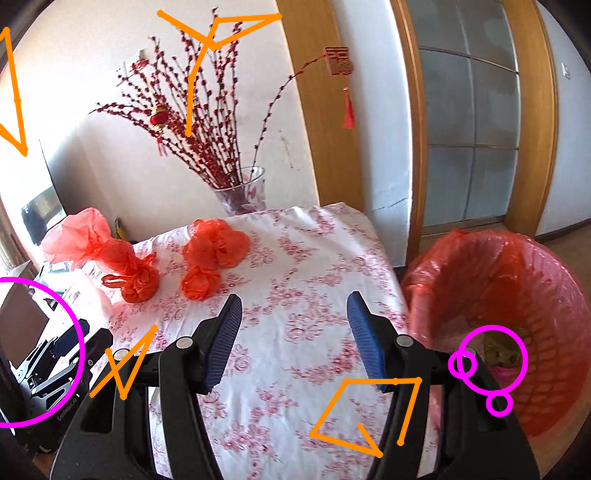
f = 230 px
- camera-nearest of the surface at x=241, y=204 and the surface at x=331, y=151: The surface at x=241, y=204.
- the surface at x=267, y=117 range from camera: 65.5 cm.
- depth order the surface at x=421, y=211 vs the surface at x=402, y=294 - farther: The surface at x=421, y=211.
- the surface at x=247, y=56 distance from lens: 52.4 cm.
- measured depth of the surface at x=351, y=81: 56.7 cm.
